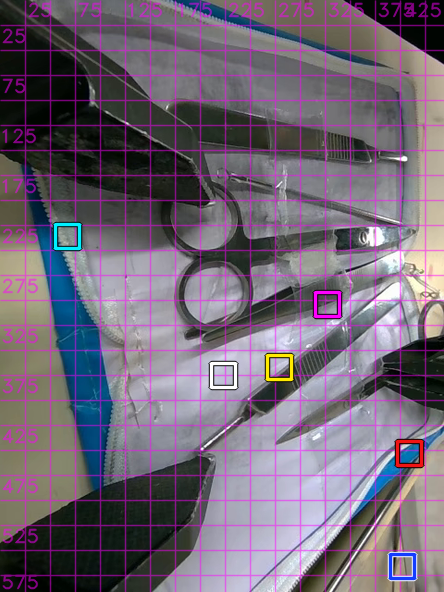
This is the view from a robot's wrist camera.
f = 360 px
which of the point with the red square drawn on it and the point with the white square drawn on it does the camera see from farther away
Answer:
The point with the red square drawn on it.
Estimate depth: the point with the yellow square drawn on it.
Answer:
4.6 inches.
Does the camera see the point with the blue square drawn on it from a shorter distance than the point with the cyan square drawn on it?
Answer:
No.
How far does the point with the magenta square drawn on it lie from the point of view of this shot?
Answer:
5.2 inches.
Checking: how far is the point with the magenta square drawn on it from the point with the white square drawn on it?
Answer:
2.0 inches.
